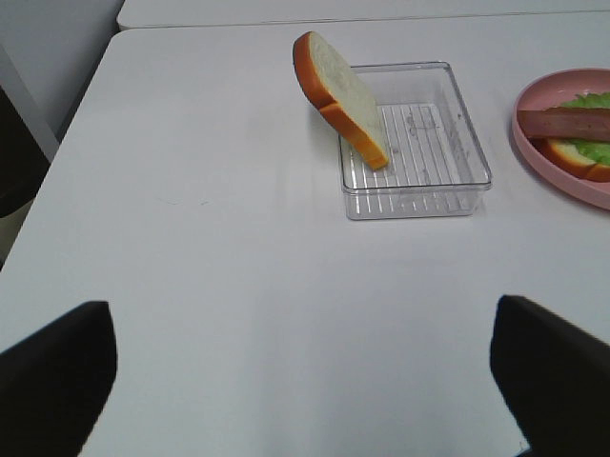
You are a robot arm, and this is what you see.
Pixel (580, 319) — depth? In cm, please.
about 38.0 centimeters
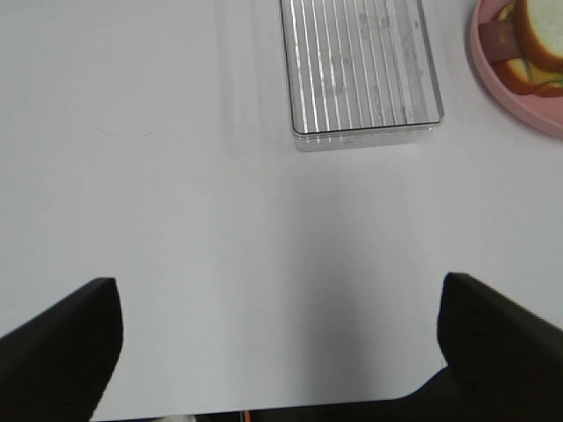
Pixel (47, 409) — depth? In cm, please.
about 8.5 centimeters
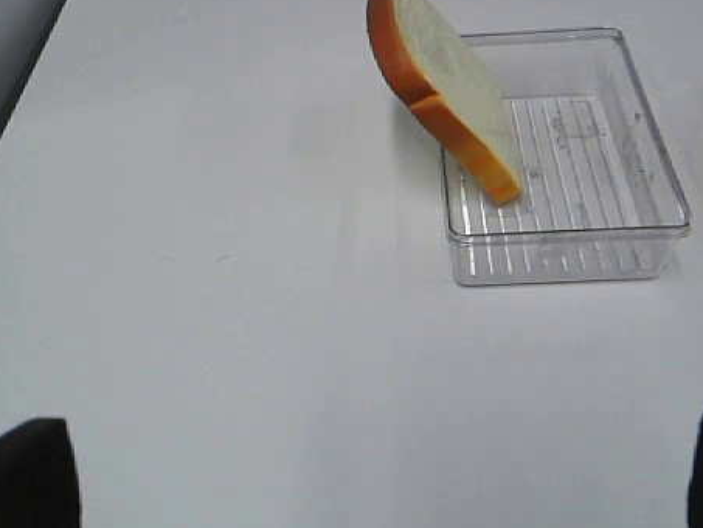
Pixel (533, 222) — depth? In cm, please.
about 48.0 centimeters
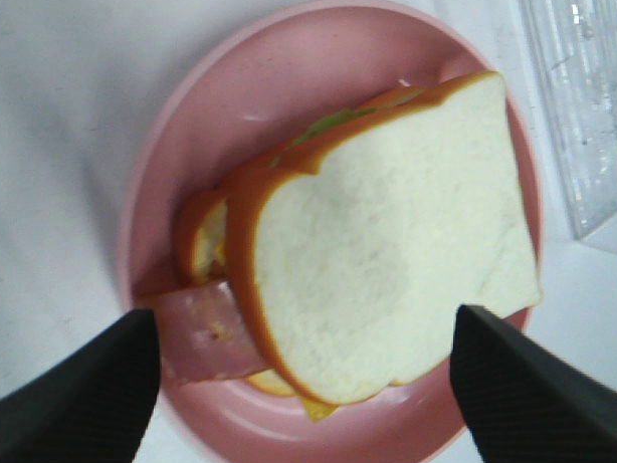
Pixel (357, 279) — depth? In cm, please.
about 17.7 centimeters
